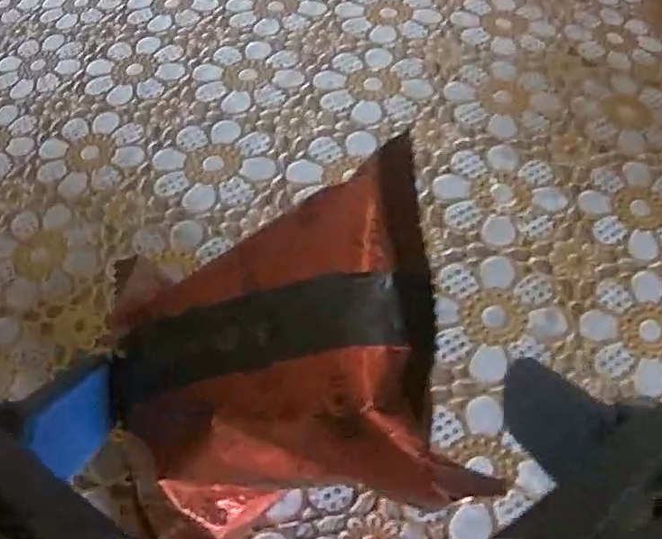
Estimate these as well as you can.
Operator: Estimate the distance between the camera and the spot at 417,49.
Robot: 25.5 cm
Operator: please estimate depth for the spot at 532,69
Robot: 24.6 cm
Operator: quick check: the spot at 294,392 or the spot at 467,125 closer to cam?
Robot: the spot at 294,392
Operator: distance camera the spot at 155,224
Robot: 21.7 cm
